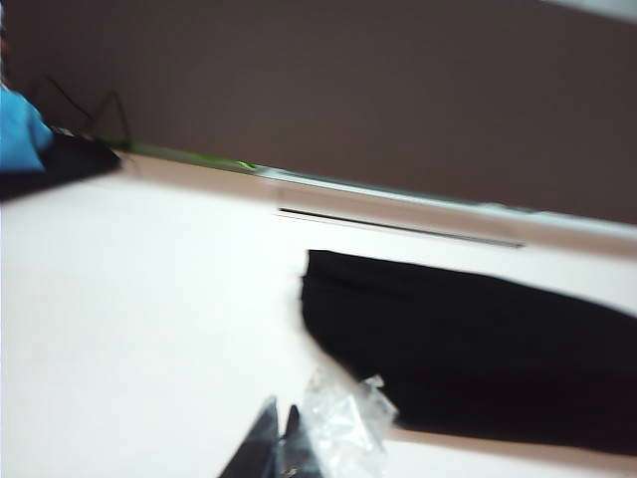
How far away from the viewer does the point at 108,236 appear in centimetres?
48.4

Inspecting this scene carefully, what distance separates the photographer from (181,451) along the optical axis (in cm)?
27.4

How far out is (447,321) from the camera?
0.430m

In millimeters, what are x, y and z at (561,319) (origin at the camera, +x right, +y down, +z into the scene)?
(246, 83, 475)

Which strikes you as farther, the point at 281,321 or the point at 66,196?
the point at 66,196

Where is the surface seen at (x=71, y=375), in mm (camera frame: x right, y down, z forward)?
(-174, 92, 309)

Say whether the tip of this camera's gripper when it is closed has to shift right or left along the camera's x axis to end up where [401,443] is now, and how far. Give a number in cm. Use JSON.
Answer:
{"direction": "right", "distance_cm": 6.0}

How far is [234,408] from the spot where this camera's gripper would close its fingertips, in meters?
0.235

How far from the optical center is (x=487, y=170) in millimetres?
748

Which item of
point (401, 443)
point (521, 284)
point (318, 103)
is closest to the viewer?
point (401, 443)

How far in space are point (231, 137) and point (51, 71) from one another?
0.899 ft

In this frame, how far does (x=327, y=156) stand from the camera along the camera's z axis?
2.419ft

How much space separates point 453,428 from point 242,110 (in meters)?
0.549

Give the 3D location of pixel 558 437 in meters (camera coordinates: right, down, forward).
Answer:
(0.170, 0.145, 0.334)

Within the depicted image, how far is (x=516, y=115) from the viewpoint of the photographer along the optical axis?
698 mm

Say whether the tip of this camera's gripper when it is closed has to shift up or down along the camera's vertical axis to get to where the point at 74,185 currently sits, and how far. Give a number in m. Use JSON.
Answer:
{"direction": "up", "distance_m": 0.107}

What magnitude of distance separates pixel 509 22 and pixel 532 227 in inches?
13.36

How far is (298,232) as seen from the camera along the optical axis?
586 millimetres

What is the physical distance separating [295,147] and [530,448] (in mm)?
539

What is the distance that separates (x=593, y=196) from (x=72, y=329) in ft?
2.583

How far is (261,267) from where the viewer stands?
1.601 ft

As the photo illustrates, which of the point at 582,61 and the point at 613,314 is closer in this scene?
the point at 613,314

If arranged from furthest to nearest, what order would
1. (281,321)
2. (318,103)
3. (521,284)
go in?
1. (318,103)
2. (521,284)
3. (281,321)

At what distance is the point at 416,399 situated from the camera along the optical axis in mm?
337

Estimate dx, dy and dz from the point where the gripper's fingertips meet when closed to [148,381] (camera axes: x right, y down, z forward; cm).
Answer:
(-11.5, 6.1, 22.2)

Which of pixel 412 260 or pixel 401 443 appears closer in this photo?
pixel 401 443

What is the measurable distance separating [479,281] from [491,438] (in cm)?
21.4
